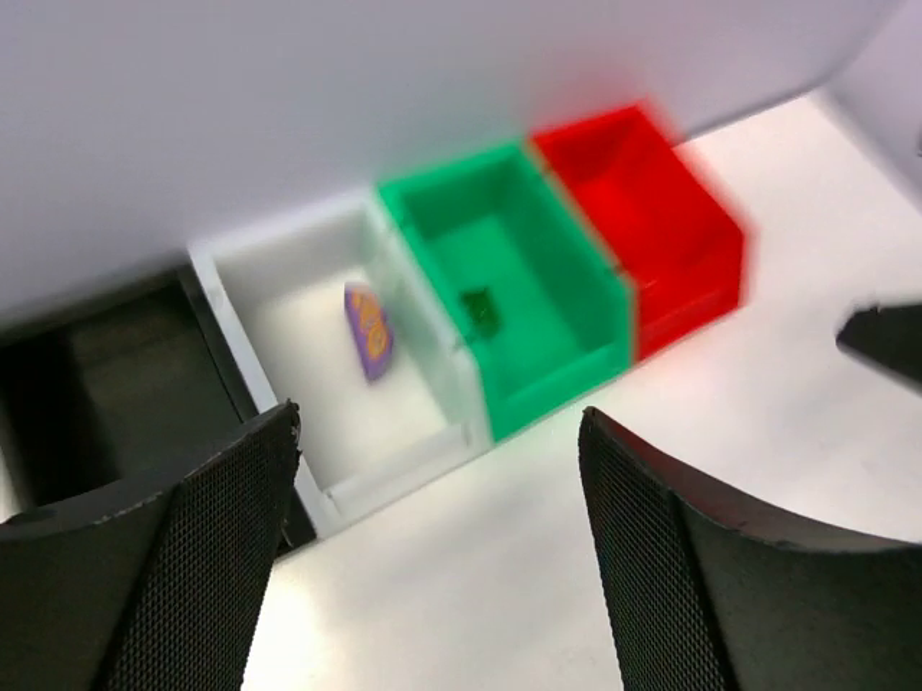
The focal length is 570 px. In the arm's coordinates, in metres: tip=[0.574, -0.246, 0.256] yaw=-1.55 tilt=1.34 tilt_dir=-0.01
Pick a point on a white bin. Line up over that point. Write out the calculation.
White bin: pixel (310, 367)
Going straight down, the gripper lands at: (396, 538)
Error right in the image: about -0.068 m
Error up in the image: about 0.113 m
Image right, in the arm's axes = (cos(yaw), sin(yaw)) = (cos(-1.55), sin(-1.55)) = (0.021, -1.000)
Image up, in the arm's axes = (-sin(yaw), cos(yaw)) = (1.000, 0.021)
Move = error right * image right + error up * image up = -0.068 * (0.021, -1.000) + 0.113 * (1.000, 0.021) = (0.112, 0.070) m
Goal = tip + move = (0.574, -0.246) + (0.112, 0.070) = (0.686, -0.176) m
Distance to move = sqrt(0.112^2 + 0.070^2) = 0.132 m
Lined up before moving (within 0.02 m)? 0.132 >= 0.02, so no
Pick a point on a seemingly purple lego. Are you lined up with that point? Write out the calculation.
Seemingly purple lego: pixel (370, 331)
Going straight down, the gripper lands at: (396, 538)
Error right in the image: about -0.026 m
Error up in the image: about 0.129 m
Image right, in the arm's axes = (cos(yaw), sin(yaw)) = (cos(-1.55), sin(-1.55)) = (0.021, -1.000)
Image up, in the arm's axes = (-sin(yaw), cos(yaw)) = (1.000, 0.021)
Move = error right * image right + error up * image up = -0.026 * (0.021, -1.000) + 0.129 * (1.000, 0.021) = (0.128, 0.029) m
Goal = tip + move = (0.574, -0.246) + (0.128, 0.029) = (0.702, -0.217) m
Distance to move = sqrt(0.128^2 + 0.029^2) = 0.131 m
Lined up (within 0.02 m)? 0.131 >= 0.02, so no
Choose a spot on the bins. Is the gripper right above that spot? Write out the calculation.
Bins: pixel (562, 380)
Going straight down, the gripper lands at: (396, 538)
Error right in the image: about 0.104 m
Error up in the image: about 0.099 m
Image right, in the arm's axes = (cos(yaw), sin(yaw)) = (cos(-1.55), sin(-1.55)) = (0.021, -1.000)
Image up, in the arm's axes = (-sin(yaw), cos(yaw)) = (1.000, 0.021)
Move = error right * image right + error up * image up = 0.104 * (0.021, -1.000) + 0.099 * (1.000, 0.021) = (0.101, -0.102) m
Goal = tip + move = (0.574, -0.246) + (0.101, -0.102) = (0.675, -0.348) m
Distance to move = sqrt(0.101^2 + (-0.102)^2) = 0.144 m
Lined up (within 0.02 m)? 0.144 >= 0.02, so no
